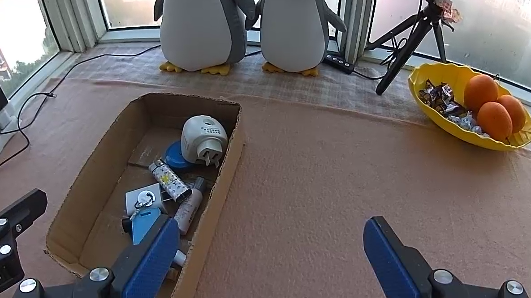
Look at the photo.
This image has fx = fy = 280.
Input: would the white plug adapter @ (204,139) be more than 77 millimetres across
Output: no
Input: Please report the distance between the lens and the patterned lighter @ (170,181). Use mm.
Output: 306 millimetres
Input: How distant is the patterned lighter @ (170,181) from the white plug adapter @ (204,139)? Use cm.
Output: 6.4 centimetres
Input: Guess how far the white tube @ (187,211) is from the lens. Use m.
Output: 0.287 metres
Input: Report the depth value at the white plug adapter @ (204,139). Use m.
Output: 0.305 metres
